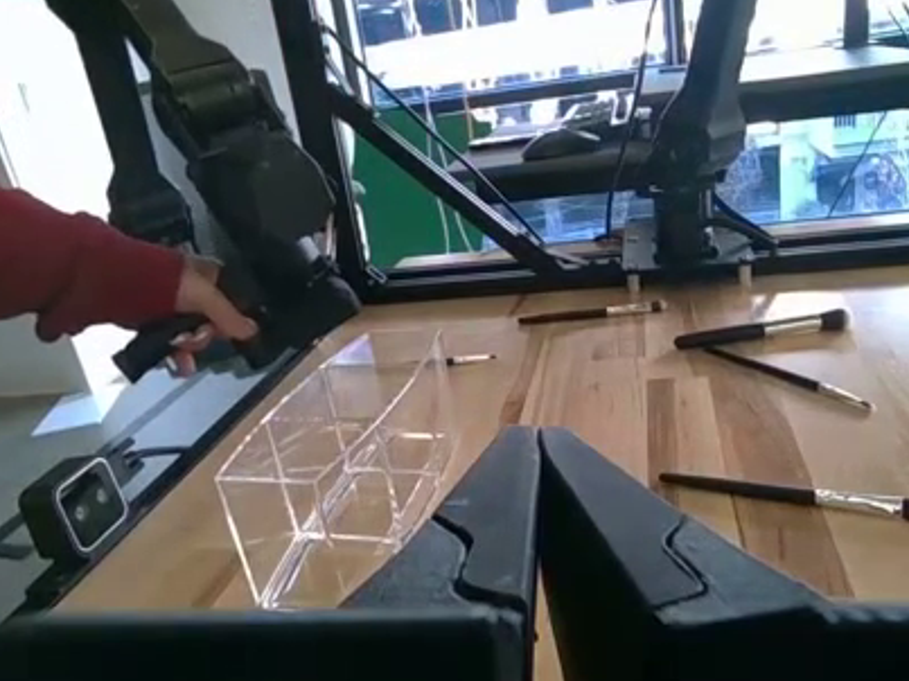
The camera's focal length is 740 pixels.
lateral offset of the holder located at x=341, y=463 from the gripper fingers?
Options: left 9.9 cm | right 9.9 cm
left 9.9 cm
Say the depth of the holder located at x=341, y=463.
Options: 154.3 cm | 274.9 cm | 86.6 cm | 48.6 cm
48.6 cm
